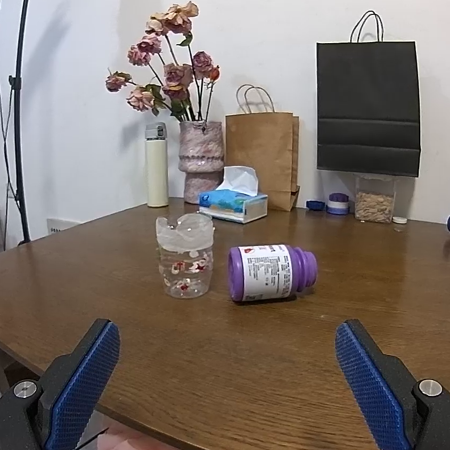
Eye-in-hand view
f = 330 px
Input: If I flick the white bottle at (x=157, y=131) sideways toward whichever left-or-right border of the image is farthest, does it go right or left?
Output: right
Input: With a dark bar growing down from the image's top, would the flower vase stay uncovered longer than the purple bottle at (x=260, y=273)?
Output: no
